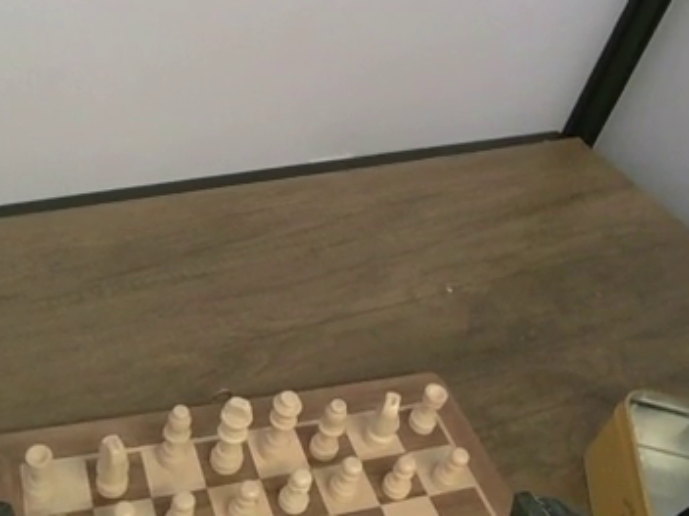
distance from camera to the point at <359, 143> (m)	0.775
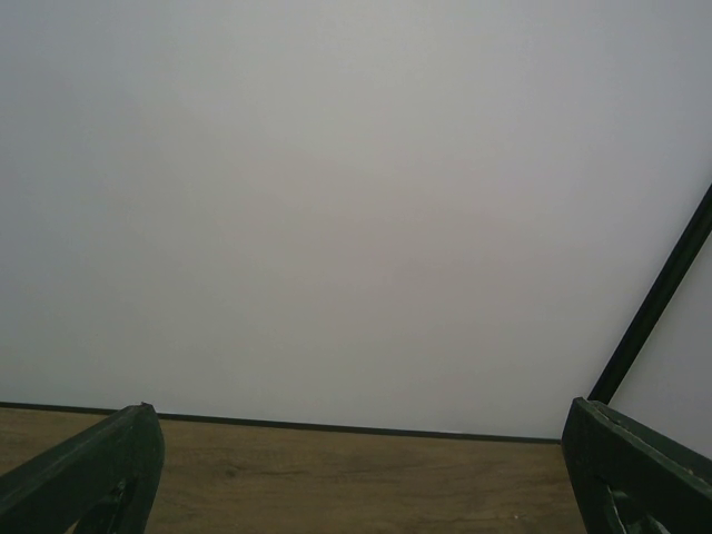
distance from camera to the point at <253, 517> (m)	0.503
